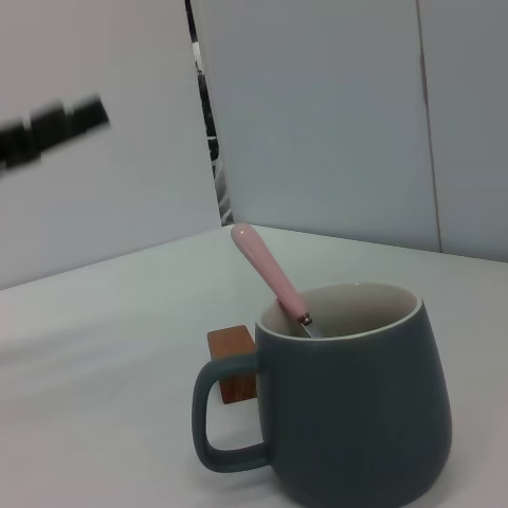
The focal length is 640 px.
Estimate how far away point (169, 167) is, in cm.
94.6
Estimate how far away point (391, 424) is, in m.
0.28
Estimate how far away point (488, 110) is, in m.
0.60
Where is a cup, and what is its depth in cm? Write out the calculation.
Location: (356, 415)
Opposite edges: (194, 395), (447, 395)
Span in the image = 447 - 194 = 253 px
True span ≈ 11.9 cm
Distance from the camera = focal length · true span / span in the image = 640 · 11.9 / 253 = 30.1 cm
